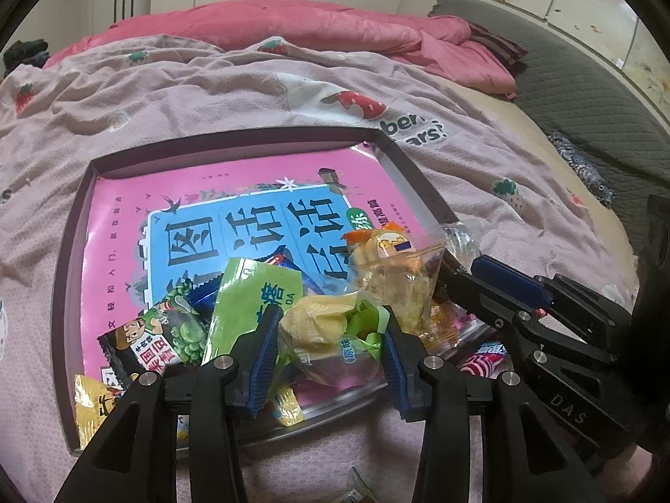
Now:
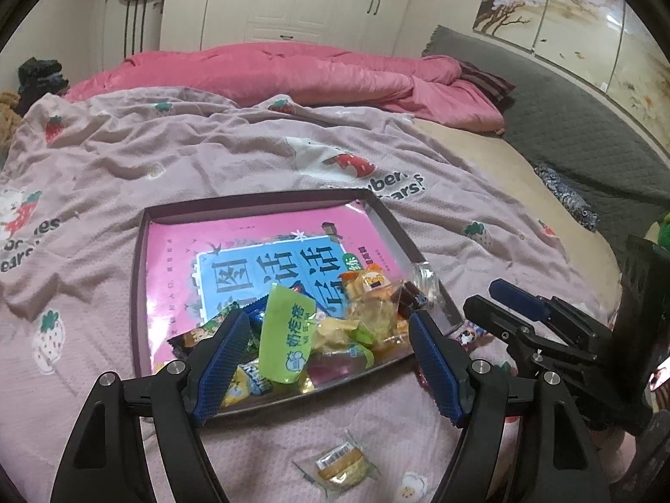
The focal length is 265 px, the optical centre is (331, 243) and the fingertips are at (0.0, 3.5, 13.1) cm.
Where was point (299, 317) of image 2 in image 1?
[275, 303]
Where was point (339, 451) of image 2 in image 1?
[342, 501]
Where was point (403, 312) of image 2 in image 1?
[437, 295]
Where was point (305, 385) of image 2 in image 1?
[286, 410]
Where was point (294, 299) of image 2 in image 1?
[266, 275]
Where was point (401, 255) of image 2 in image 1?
[425, 213]
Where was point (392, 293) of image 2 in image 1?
[424, 264]
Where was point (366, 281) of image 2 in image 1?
[382, 245]
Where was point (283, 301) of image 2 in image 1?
[248, 280]
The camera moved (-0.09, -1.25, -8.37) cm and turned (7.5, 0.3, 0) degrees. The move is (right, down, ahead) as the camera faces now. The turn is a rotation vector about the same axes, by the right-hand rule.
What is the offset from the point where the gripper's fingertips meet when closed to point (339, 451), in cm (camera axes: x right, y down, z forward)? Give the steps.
In image 1: (342, 501)
Lens distortion: too large to triangulate
Depth ≈ 15.1 cm
Right of the camera ≈ 0.6 cm
Down from the camera ≈ 15.3 cm
Offset = (right, down, depth) − fingertips = (0.6, 15.3, 15.1) − (0.0, 3.5, 13.1) = (0.6, 11.8, 2.0) cm
Is that point where the fingertips would close? no
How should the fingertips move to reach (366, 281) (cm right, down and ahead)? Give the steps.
In image 1: (382, 245)
Lens distortion: small
Without the rotation = (382, 245) rotated by (-7.5, -0.3, 0) degrees = (381, 280)
Parallax in x = 381 − 366 = 15 px
Pixels from centre = 381 − 331 = 50 px
Depth = (focal length × move right − pixels from centre × move ahead) / parallax = (265 × (-0.09) − 50 × (-8.37)) / 15 = (-23.85 − (-418.5)) / 15 = 394.65 / 15 = 26.3 cm
Right of the camera = (x − centre x) × depth / focal length = (366 − 331) × 26.3 / 265 = 3.5 cm
Down from the camera = (y − centre y) × depth / focal length = (281 − 243) × 26.3 / 265 = 3.8 cm
Offset = (right, down, depth) − fingertips = (3.5, 3.8, 26.3) − (0.0, 3.5, 13.1) = (3.5, 0.3, 13.2) cm
Is that point where the fingertips would close? no
